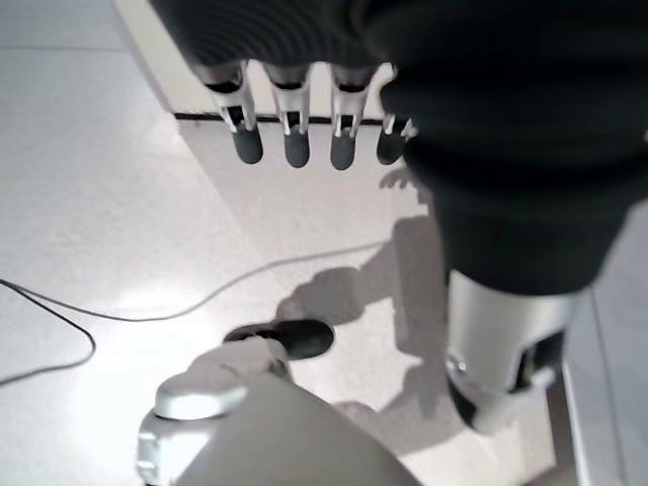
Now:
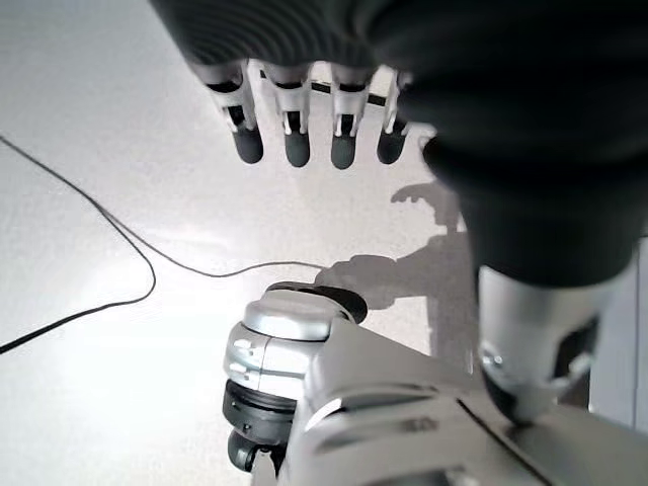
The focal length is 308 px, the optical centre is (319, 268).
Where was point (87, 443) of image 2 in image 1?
out of view
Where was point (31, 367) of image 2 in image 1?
out of view
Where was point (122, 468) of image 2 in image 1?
out of view
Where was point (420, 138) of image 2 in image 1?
hidden
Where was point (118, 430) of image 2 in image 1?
out of view
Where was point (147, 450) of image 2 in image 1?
out of view
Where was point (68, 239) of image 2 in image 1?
out of view
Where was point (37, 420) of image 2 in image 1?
out of view
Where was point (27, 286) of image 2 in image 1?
out of view
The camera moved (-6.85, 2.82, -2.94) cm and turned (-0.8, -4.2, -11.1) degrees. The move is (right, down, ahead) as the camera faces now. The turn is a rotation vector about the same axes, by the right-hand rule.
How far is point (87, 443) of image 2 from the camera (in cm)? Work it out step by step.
In image 1: out of view, so can't triangulate
Estimated depth ≈ 51.6 cm
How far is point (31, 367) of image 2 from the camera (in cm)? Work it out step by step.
In image 1: out of view, so can't triangulate
Estimated depth ≈ 53.2 cm
